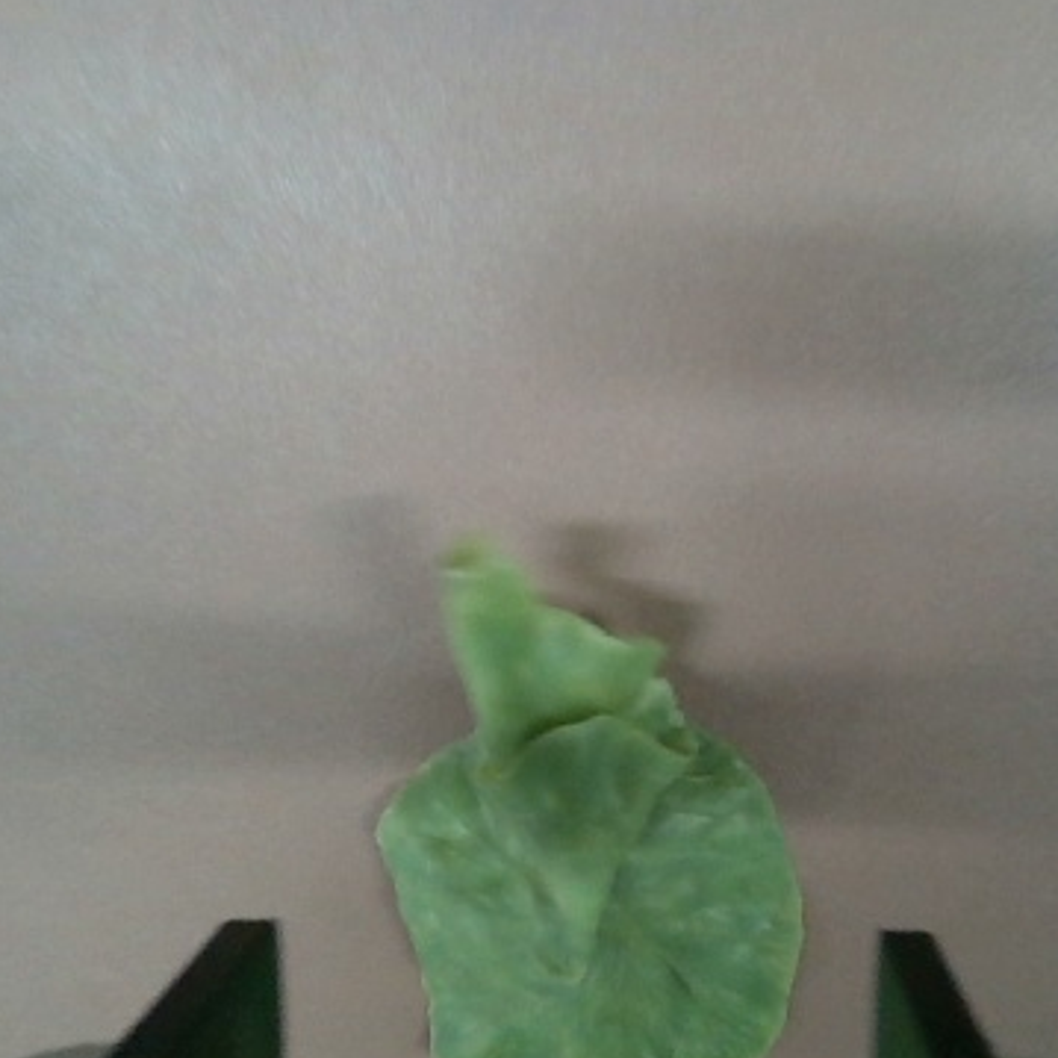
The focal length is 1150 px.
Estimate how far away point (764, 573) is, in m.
0.24
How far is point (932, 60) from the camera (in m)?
0.21
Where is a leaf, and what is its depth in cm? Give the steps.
Location: (584, 897)
Endpoints: (392, 795), (799, 904)
Size in the image = sqrt((799 - 392)**2 + (904 - 795)**2) = 421 px
Actual size ~ 9.3 cm
Depth = focal length * actual size / size in the image = 1150 * 9.3 / 421 = 25.4 cm
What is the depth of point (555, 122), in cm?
21.5
